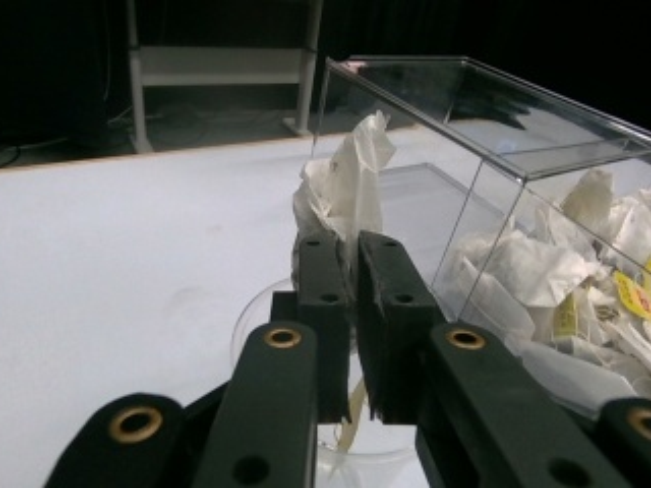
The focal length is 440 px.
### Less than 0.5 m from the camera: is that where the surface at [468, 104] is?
Yes

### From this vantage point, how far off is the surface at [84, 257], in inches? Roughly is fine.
Roughly 11 in

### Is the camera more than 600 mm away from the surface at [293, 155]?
No

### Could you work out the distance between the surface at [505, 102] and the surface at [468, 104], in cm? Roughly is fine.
Roughly 4 cm

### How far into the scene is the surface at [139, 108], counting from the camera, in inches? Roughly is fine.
Roughly 62 in

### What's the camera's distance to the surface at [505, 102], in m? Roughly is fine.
Roughly 0.38 m

